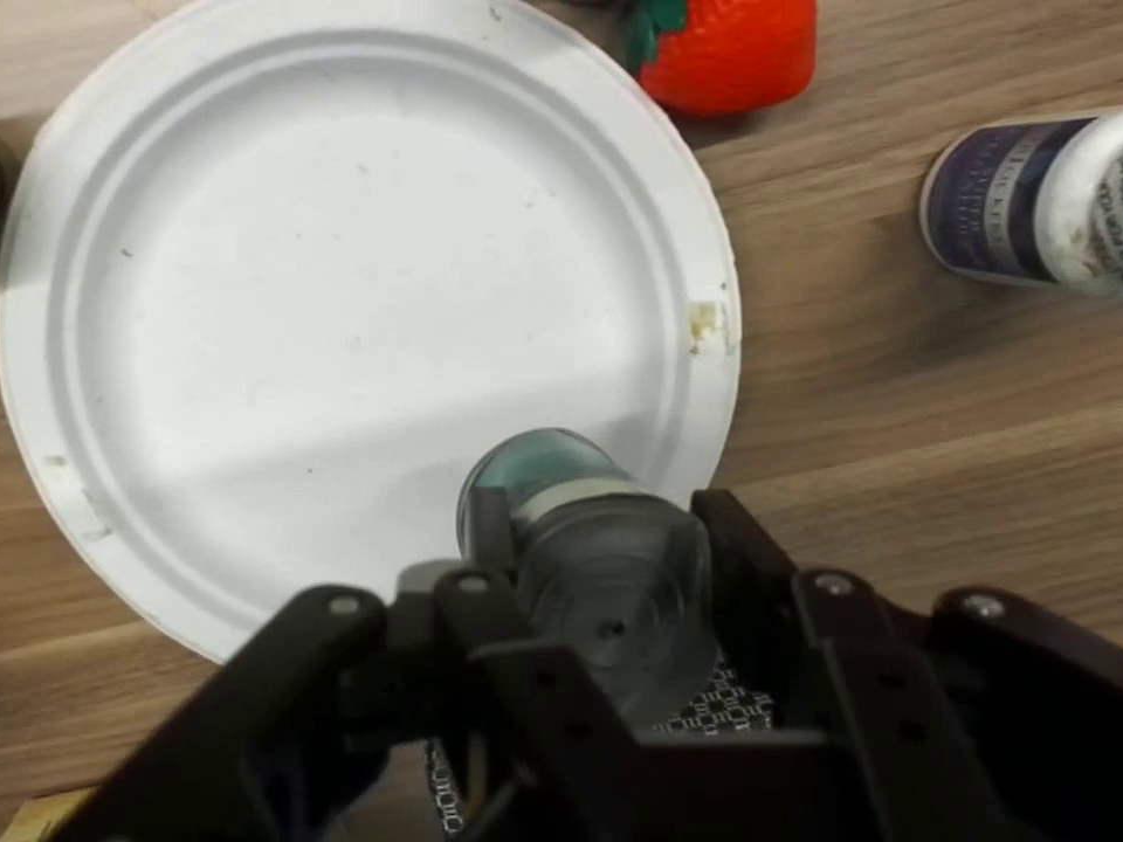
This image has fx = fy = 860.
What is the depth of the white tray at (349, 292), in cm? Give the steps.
True size: about 21.4 cm
Edge pixels: (3, 400), (699, 166)
Size in the image = sqrt((699 - 3)^2 + (400 - 166)^2) = 734 px
Distance = focal length * true size / size in the image = 860 * 21.4 / 734 = 25.1 cm
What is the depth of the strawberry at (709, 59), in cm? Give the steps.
True size: about 4.8 cm
Edge pixels: (625, 59), (814, 59)
Size in the image = 814 - 625 = 189 px
Distance = focal length * true size / size in the image = 860 * 4.8 / 189 = 21.8 cm
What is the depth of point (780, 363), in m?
0.274
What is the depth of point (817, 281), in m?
0.267
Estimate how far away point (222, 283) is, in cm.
26.4
